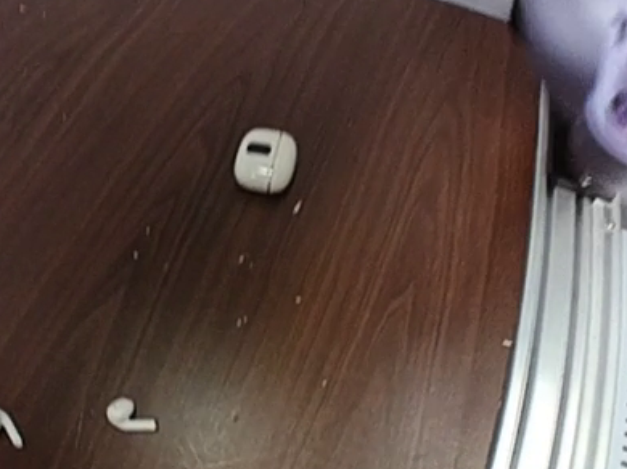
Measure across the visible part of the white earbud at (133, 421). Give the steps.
Physical span ~ 2.8 cm
Endpoints: (112, 403), (146, 433)
Span in the image = sqrt((146 - 112)**2 + (433 - 403)**2) = 45 px
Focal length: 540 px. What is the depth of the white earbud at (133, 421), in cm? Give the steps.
Depth = focal length * physical span / span in the image = 540 * 2.8 / 45 = 33.6 cm
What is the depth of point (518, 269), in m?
0.384
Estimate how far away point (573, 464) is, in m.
0.302
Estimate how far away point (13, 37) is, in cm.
51.9
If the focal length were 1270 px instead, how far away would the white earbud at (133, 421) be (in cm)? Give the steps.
Depth = focal length * physical span / span in the image = 1270 * 2.8 / 45 = 79.0 cm
